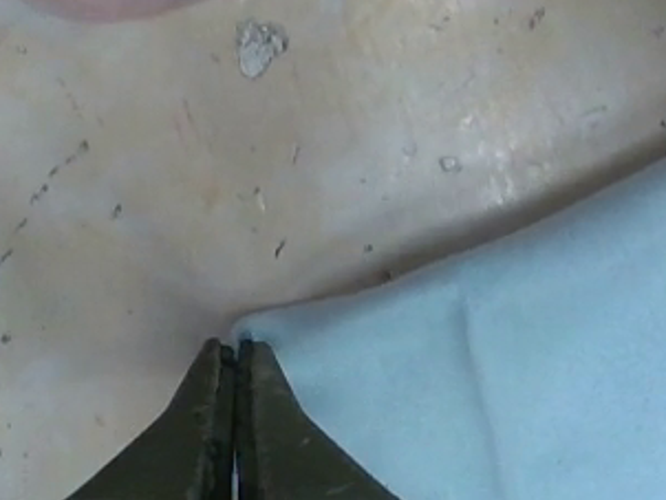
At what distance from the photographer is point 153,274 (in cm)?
14.6

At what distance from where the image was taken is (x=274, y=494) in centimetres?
8.3

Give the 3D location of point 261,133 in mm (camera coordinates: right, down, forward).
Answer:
(-12, -20, 145)

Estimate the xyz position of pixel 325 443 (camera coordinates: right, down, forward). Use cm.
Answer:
(-0.1, 2.2, 9.9)

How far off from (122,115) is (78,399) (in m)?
0.050

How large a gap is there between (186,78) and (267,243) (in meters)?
0.031

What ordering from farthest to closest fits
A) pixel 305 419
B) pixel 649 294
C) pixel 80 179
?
pixel 649 294 → pixel 80 179 → pixel 305 419

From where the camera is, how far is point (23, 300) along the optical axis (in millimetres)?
142

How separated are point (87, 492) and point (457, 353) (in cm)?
8.8

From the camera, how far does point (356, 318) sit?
0.499ft

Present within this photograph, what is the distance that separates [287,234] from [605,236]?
0.185 feet

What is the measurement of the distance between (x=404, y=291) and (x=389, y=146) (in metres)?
0.025

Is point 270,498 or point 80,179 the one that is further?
point 80,179

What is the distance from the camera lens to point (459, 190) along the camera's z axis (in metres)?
0.155

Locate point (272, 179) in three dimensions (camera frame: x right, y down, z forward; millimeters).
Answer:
(-11, -12, 147)

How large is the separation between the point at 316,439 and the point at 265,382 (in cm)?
2.3

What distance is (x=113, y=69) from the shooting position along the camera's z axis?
137mm

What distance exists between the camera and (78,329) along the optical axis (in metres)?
0.145

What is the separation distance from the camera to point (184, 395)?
0.116m

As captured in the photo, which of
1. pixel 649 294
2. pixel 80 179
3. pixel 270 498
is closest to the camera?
pixel 270 498

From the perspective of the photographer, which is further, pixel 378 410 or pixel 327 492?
pixel 378 410

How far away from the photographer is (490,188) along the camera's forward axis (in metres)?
0.156

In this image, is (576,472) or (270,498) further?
(576,472)
